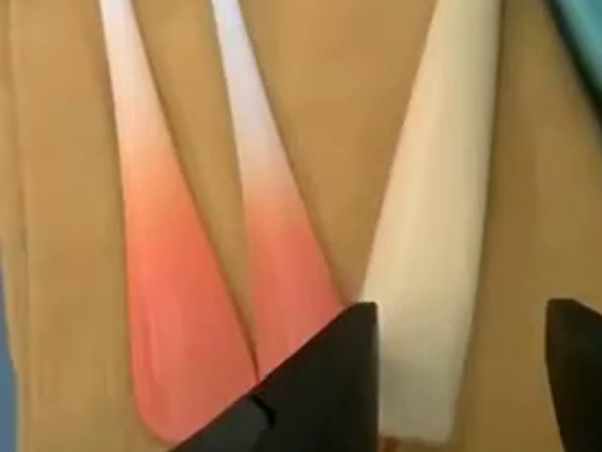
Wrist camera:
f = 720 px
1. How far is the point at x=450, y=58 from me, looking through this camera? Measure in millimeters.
Roughly 138 mm.
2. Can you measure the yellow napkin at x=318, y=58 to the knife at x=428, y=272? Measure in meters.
Roughly 0.052 m.
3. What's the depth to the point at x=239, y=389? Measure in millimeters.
Roughly 128 mm.
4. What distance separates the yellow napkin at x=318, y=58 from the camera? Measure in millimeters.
Roughly 148 mm.
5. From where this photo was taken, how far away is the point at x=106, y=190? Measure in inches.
Roughly 5.7 in.
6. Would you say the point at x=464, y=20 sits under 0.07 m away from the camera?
No.
